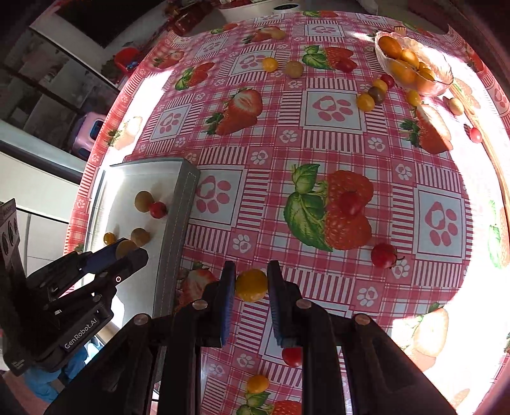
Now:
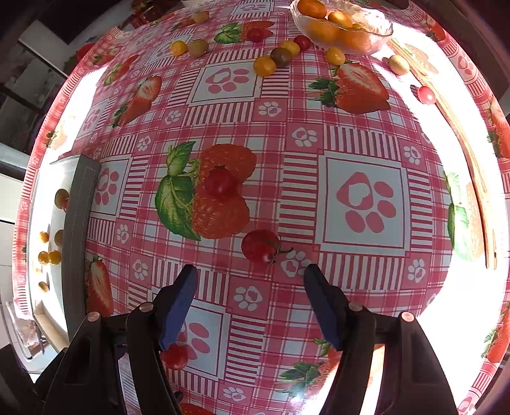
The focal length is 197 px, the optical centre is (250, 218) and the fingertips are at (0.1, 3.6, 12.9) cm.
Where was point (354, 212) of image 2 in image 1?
[435, 231]
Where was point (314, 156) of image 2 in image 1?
[411, 188]
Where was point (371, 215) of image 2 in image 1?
[444, 233]
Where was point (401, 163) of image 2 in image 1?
[461, 195]
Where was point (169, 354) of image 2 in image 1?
[291, 353]
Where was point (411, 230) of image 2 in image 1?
[466, 245]
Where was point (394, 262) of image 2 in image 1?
[455, 267]
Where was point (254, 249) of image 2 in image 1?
[380, 259]
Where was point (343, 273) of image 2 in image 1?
[427, 275]
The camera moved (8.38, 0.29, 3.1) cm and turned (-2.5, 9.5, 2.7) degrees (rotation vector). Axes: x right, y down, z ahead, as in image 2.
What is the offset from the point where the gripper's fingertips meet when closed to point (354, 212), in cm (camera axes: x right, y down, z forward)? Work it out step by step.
Same point in image 1: (435, 231)
Lens distortion: too large to triangulate
Depth ≈ 12.3 cm
Right of the camera ≈ 7.3 cm
Down from the camera ≈ -0.4 cm
Offset = (right, down, depth) - fingertips = (7.3, -0.4, 12.3) - (0.1, 3.6, 12.9) = (7.2, -4.0, -0.6) cm
Between the fingers? no
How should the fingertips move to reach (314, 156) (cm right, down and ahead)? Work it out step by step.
Same point in image 1: (411, 188)
Lens distortion: too large to triangulate
Depth ≈ 13.5 cm
Right of the camera ≈ 4.8 cm
Down from the camera ≈ -4.5 cm
Offset = (right, down, depth) - fingertips = (4.8, -4.5, 13.5) - (0.1, 3.6, 12.9) = (4.7, -8.1, 0.6) cm
Between the fingers? no
